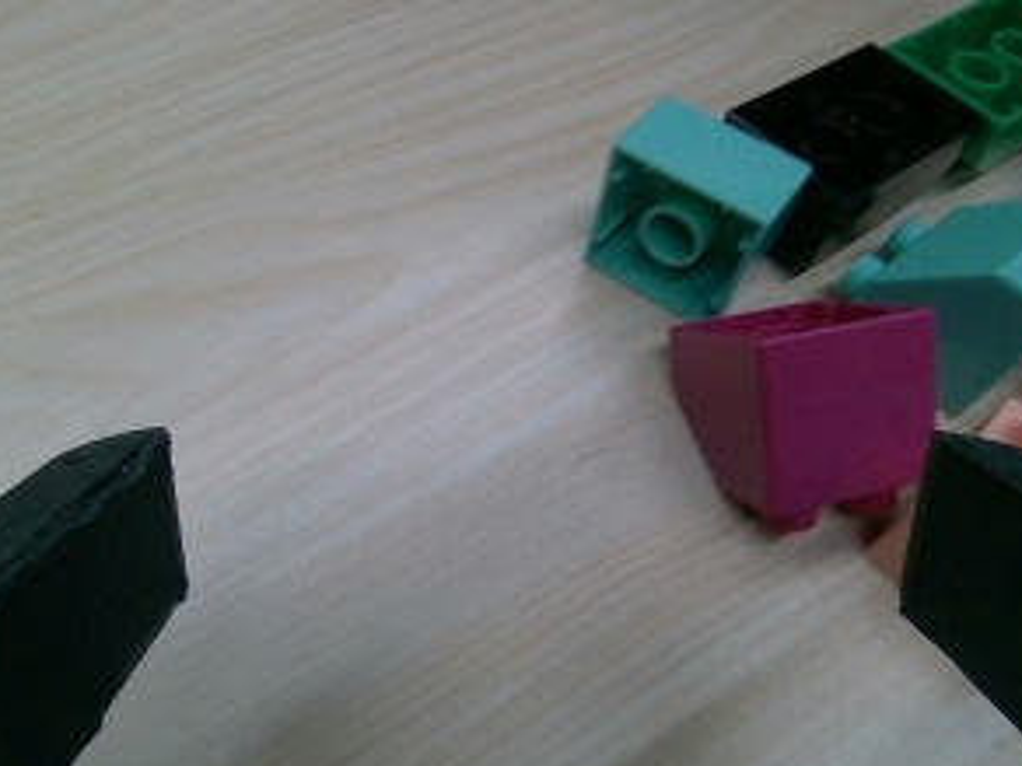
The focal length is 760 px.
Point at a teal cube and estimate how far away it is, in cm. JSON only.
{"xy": [701, 187], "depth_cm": 13.2}
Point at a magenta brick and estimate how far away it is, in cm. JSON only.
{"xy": [803, 376], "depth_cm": 11.7}
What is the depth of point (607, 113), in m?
0.19
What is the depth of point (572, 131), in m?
0.19
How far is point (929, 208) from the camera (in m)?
0.18
